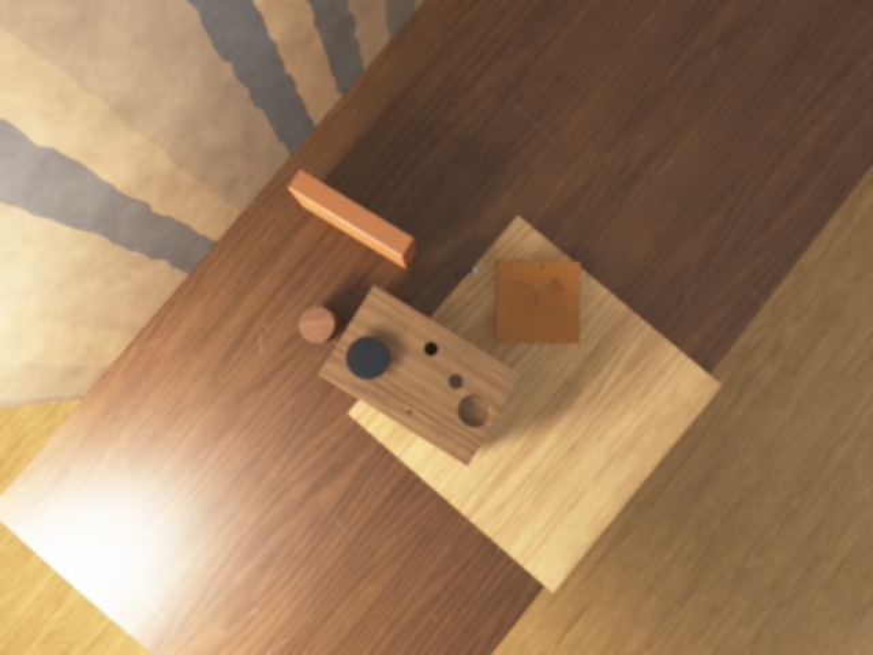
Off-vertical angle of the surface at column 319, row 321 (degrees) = 90 deg
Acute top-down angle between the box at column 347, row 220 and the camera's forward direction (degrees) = 56 deg
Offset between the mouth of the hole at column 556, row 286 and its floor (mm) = 6 millimeters
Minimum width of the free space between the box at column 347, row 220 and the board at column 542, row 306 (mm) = 104 millimeters
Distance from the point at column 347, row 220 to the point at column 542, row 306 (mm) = 263 millimeters
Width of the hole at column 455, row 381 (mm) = 17 millimeters
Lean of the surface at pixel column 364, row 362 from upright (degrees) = 90 deg
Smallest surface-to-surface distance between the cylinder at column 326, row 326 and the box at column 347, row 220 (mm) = 98 millimeters
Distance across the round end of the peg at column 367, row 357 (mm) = 50 millimeters
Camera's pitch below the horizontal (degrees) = 86 deg
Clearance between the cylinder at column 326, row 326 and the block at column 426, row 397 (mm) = 19 millimeters
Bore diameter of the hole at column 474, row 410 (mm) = 38 millimeters
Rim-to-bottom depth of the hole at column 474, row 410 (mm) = 8 millimeters
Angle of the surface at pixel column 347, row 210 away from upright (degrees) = 90 deg
